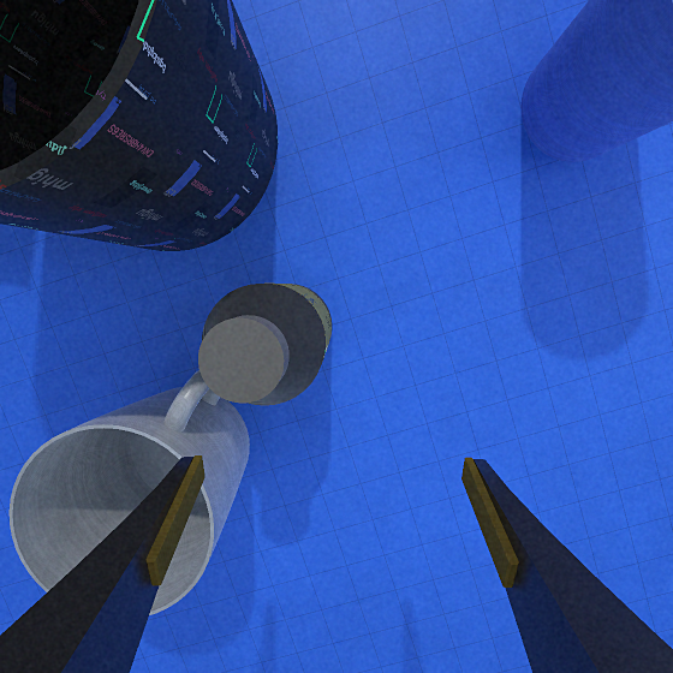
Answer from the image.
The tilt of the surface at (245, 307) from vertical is 29 degrees.
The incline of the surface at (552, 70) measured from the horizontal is 88 degrees.
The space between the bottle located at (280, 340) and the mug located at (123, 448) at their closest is 5 mm.
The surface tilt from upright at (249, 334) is 90 degrees.
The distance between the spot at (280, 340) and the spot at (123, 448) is 179 mm.
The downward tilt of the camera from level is 83 degrees.
